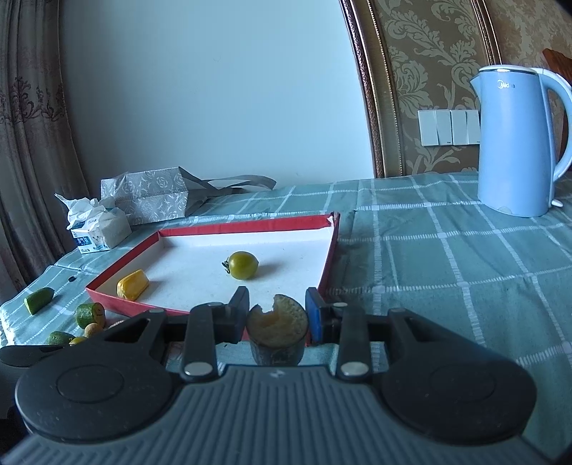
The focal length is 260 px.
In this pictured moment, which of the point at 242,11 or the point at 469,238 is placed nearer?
the point at 469,238

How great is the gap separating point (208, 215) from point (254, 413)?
54.5 cm

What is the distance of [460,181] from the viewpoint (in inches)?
17.42

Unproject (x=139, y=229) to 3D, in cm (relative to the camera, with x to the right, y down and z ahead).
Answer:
(-33.8, 0.4, 60.0)

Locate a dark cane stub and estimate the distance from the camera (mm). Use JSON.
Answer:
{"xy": [277, 331], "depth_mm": 118}

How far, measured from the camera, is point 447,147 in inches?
21.66

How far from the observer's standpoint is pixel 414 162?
594 mm

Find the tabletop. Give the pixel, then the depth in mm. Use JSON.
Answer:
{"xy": [447, 272], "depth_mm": 239}

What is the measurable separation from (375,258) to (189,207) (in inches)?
17.19

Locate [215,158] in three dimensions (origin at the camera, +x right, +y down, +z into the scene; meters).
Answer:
(-0.198, -0.227, 0.844)

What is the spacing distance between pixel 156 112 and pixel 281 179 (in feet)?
1.71

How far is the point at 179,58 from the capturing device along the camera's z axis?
72.3 cm

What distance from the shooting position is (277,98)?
70.8 centimetres

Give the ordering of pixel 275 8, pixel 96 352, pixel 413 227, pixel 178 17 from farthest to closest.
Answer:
pixel 178 17 > pixel 275 8 > pixel 413 227 > pixel 96 352

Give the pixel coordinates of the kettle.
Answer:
(515, 143)

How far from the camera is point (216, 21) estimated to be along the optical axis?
637 millimetres

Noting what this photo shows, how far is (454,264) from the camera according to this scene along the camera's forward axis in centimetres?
24.6

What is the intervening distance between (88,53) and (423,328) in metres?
1.41

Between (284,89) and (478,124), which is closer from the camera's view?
(478,124)

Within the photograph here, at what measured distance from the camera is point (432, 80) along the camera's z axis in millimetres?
492
